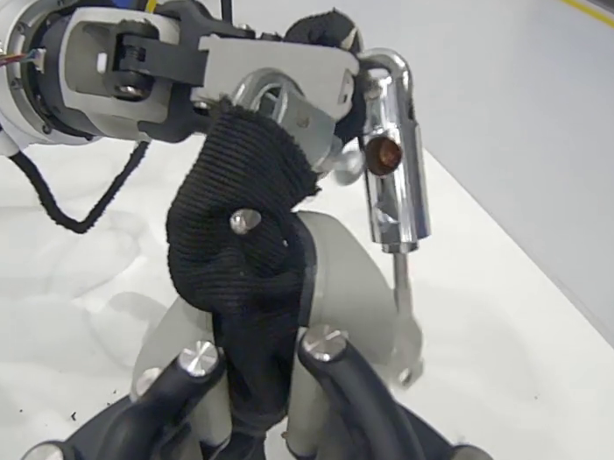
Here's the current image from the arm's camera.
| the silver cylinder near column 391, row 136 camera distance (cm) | 12.1 |
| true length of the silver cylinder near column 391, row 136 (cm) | 6.0 |
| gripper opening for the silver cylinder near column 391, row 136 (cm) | 1.7 |
